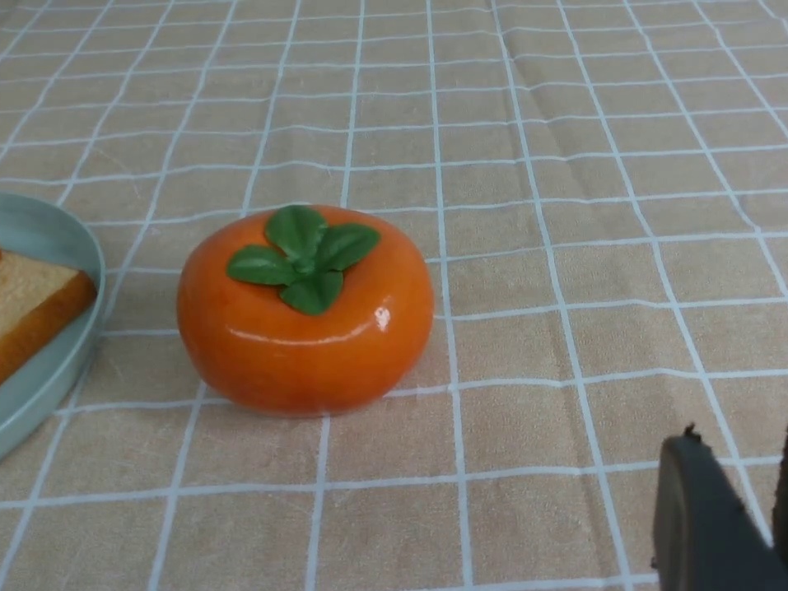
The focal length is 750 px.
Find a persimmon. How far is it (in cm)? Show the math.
Position in the image: (304, 317)
Edge pixels: (177, 309), (433, 309)
Apparent size = 433 - 177 = 256 px
Real size: about 8.7 cm
Depth = focal length * real size / apparent size = 750 * 8.7 / 256 = 25.5 cm
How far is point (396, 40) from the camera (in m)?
0.51
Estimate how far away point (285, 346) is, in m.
0.24
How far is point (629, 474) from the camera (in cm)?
25.5
